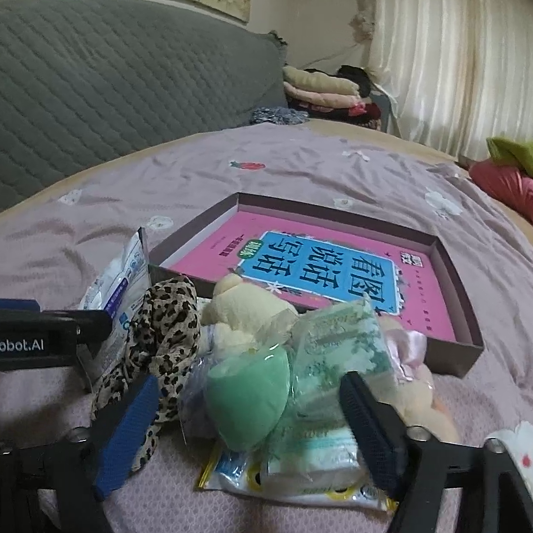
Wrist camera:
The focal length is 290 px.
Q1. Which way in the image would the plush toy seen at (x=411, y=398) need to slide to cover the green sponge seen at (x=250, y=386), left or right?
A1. left

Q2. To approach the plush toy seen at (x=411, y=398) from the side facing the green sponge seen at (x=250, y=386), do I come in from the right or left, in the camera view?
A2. left

